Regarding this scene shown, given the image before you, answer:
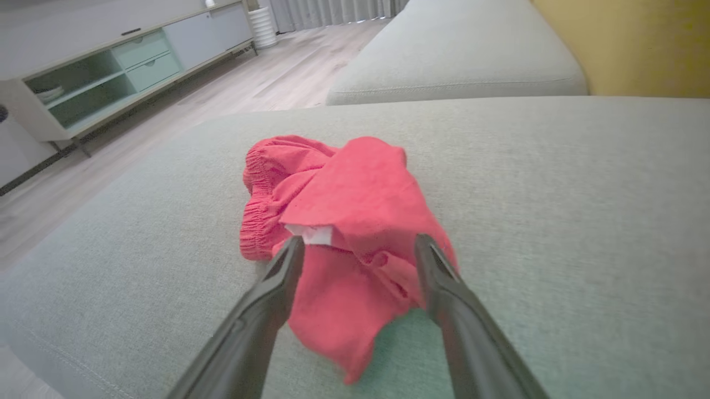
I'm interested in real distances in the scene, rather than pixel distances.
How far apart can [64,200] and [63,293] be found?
1.540 meters

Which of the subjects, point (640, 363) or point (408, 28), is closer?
point (640, 363)

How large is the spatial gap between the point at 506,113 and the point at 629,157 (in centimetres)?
13.6

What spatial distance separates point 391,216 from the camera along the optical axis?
145mm

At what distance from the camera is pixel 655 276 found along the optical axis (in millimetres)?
164

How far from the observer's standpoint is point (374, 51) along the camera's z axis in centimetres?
72.9

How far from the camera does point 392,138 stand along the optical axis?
330 millimetres

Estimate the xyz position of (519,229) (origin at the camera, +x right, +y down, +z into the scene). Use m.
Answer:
(0.124, 0.006, 0.205)

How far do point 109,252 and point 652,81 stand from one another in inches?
31.64

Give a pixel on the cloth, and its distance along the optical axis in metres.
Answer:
(343,194), 0.162 metres

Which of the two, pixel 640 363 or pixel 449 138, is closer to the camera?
pixel 640 363

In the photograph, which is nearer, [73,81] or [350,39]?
[73,81]

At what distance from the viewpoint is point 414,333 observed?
0.176 metres

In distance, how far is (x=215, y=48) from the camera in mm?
2386

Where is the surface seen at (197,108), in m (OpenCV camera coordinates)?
(-1.120, -0.811, 1.914)

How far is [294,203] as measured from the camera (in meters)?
0.170

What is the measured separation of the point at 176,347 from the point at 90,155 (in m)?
2.162

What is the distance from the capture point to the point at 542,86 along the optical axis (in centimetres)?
50.5

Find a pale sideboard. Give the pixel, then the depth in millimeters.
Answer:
(111, 72), 1765 millimeters
